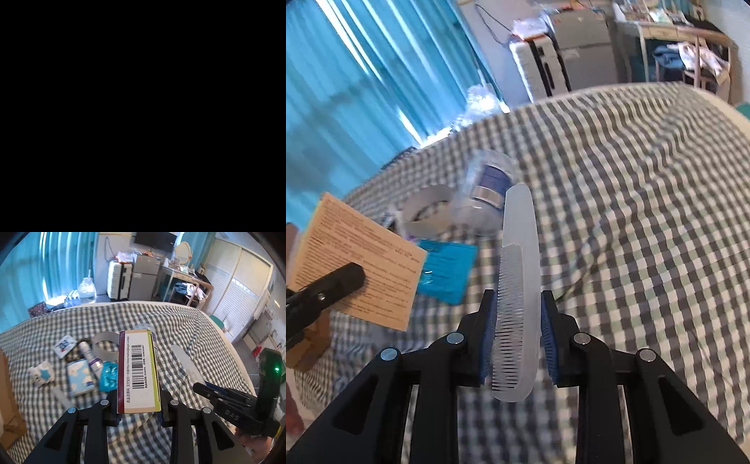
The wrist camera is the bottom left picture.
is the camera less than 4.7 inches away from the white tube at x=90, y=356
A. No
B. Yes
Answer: A
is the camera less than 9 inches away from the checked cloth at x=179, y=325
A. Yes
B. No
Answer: B
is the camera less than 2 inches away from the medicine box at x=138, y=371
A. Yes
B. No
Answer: B
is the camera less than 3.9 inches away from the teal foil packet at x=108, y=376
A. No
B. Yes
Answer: A
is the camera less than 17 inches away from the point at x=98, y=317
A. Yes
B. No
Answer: A
